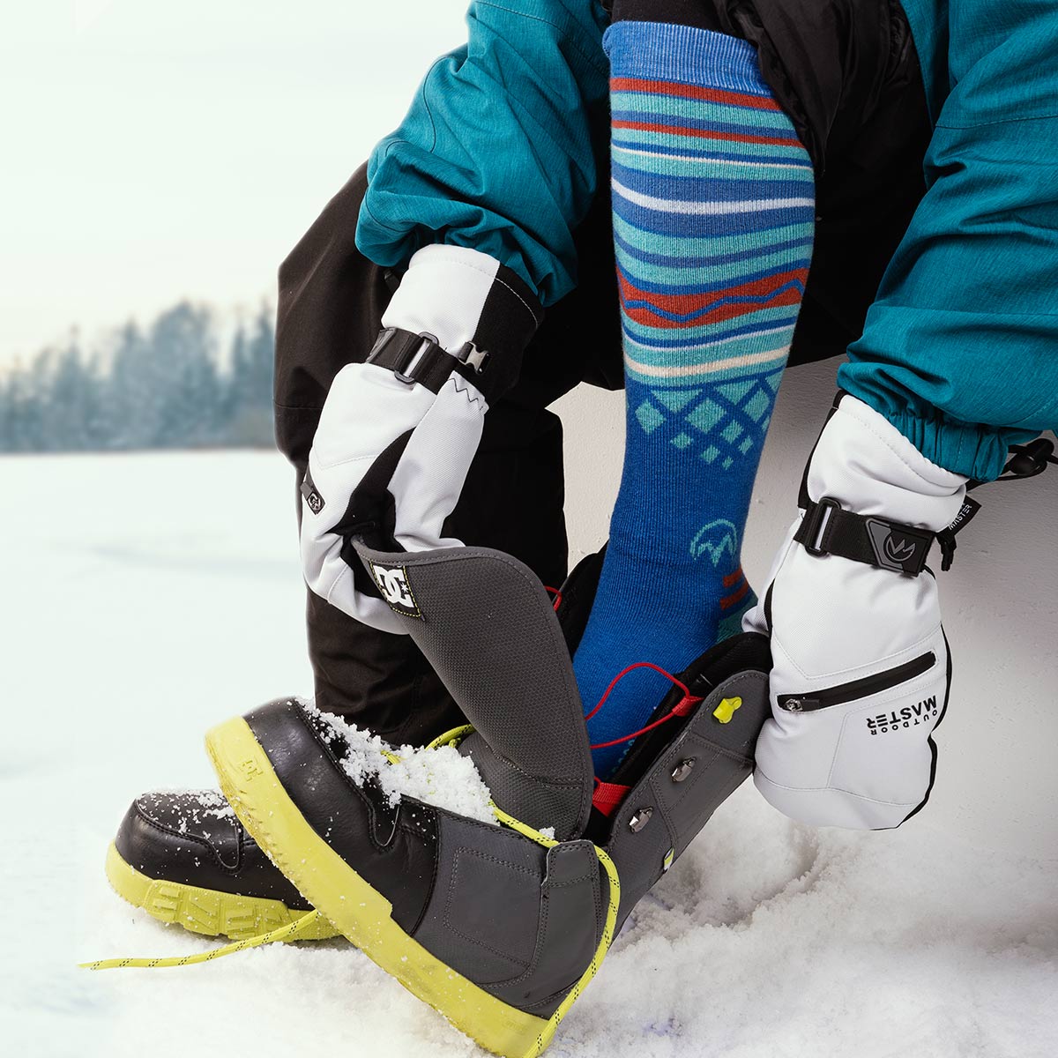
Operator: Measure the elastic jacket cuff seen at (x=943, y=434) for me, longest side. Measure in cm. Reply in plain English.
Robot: It's 10.3 centimeters long.
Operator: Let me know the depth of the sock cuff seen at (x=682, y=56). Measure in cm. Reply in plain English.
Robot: Depth: 94.3 centimeters.
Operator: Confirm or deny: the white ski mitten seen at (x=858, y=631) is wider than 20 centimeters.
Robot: No.
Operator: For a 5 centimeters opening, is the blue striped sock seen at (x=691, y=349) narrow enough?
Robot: No.
